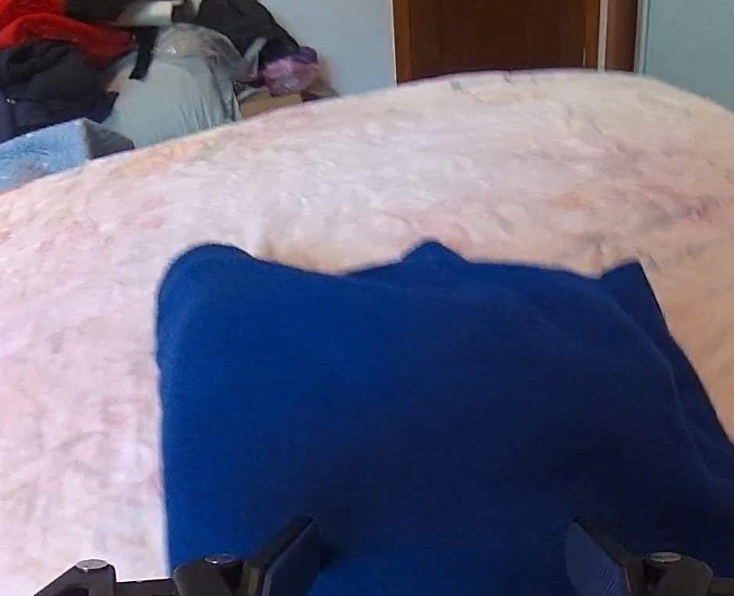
How much farther pixel (318, 27) is than pixel (325, 196) from the camera: 1.75 meters.
Comparing pixel (415, 42) and the pink bed cover at (19, 352), the smaller distance from the camera belongs to the pink bed cover at (19, 352).
Taking depth into account, pixel (682, 107) and the pink bed cover at (19, 352) are 0.69 meters apart.
Given pixel (586, 32) and pixel (541, 520), the farther one from the lens is pixel (586, 32).
As the crow flies, pixel (541, 520) to pixel (325, 196) is 0.35 meters.
In this image, the depth of pixel (370, 579) is roughly 0.14 meters.
The estimated distance from pixel (586, 32) to pixel (318, 27) is 1.17 meters.
From pixel (415, 42) to pixel (370, 579) it is 2.44 meters.
